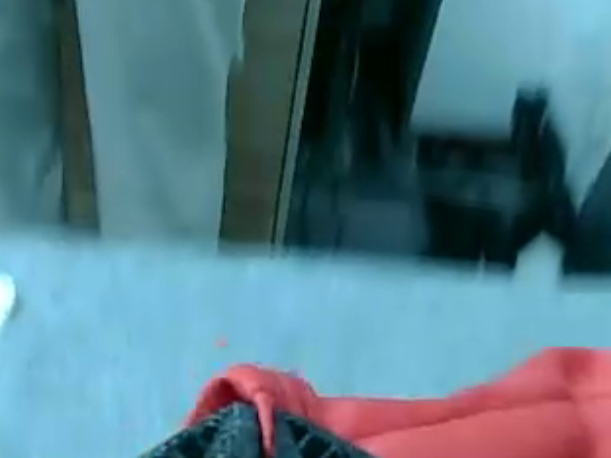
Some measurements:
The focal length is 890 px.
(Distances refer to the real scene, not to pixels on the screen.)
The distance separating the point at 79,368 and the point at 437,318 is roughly 236 mm.
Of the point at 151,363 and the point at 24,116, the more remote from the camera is the point at 24,116.
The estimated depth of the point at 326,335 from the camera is 578 mm.
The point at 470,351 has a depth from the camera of 577 mm.
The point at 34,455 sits 491 mm from the camera.
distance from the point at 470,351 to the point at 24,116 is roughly 522 mm
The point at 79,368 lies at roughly 542 mm from the camera.
